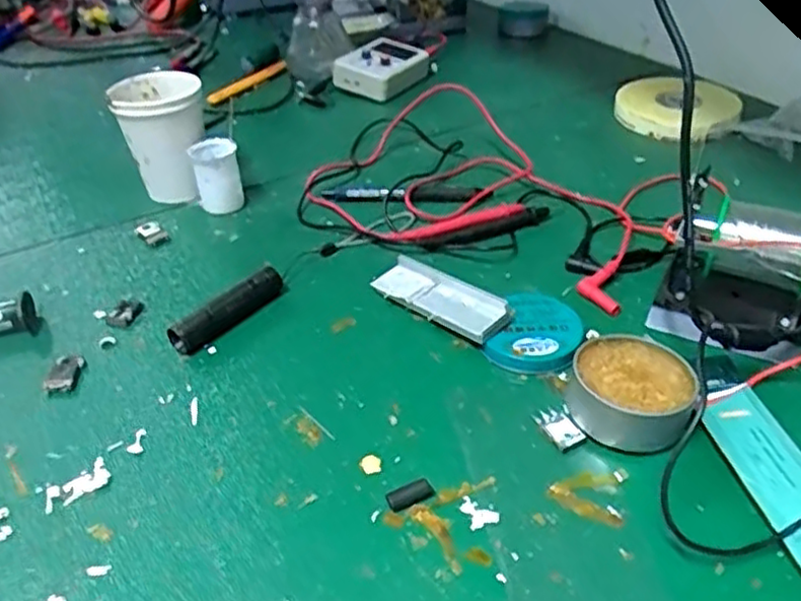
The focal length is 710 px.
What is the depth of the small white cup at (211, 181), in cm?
58.1
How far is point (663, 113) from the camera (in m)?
0.673
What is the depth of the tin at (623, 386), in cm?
38.6
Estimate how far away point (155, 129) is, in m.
0.564
